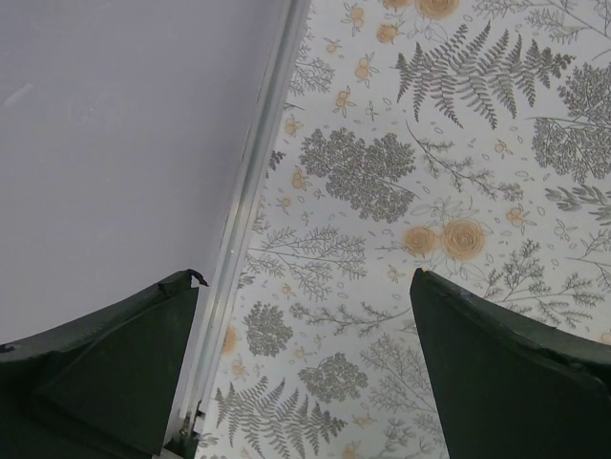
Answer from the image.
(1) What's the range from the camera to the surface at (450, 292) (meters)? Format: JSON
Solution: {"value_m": 0.111}
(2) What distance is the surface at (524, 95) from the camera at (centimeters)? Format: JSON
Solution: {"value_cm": 34.5}
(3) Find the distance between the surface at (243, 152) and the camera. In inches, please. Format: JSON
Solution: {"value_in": 17.3}
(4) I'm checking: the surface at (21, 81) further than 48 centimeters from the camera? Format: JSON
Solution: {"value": false}
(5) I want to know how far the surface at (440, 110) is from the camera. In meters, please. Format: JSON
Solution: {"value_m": 0.365}
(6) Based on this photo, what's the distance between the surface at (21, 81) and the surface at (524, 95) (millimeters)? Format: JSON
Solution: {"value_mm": 391}
